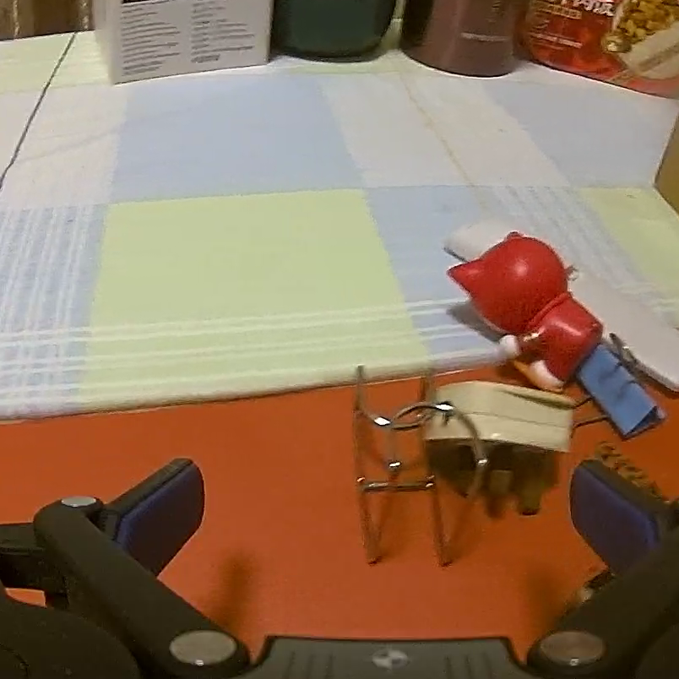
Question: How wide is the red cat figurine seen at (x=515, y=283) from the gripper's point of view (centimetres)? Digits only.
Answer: 3.7

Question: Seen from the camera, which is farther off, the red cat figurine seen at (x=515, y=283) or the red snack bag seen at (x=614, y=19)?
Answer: red snack bag

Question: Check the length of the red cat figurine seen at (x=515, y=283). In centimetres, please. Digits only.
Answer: 6.5

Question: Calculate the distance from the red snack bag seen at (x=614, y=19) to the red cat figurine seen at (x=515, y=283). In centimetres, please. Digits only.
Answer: 42.5

